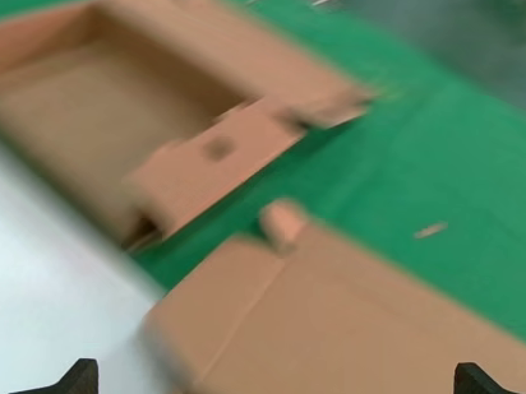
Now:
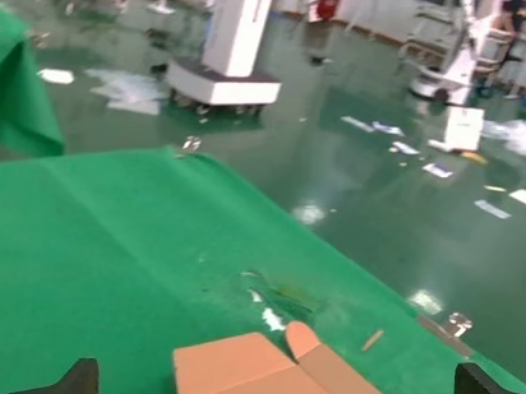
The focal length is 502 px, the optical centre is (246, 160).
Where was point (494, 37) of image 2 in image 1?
out of view
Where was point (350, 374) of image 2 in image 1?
[234, 13]
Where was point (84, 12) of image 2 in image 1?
out of view
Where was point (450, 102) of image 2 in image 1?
out of view
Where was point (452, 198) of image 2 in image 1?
out of view
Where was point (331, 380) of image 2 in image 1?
[219, 15]
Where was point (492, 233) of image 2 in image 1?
[390, 1]
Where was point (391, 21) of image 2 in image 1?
out of view
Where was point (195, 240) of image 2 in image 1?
out of view
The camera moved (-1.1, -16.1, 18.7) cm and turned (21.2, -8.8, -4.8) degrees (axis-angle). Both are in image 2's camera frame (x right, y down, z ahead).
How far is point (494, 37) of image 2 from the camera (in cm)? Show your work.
In image 1: out of view, so can't triangulate
Depth ≈ 532.8 cm
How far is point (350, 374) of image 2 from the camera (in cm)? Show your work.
In image 1: (234, 13)
Lens distortion: small
Corrected for the turn = (234, 13) rotated by (-21.2, 8.8, 4.8) degrees = (316, 205)
Shift in y = 205 - 374 = -169 px
Pixels from centre = 205 - 160 = 45 px
Depth = (focal length · move down - pixels from centre · move ahead) / shift = (502 · (-16.1) - 45 · 18.7) / (-169) = (-8082.2 - 841.5) / (-169) = -8923.7 / (-169) = 52.8 cm
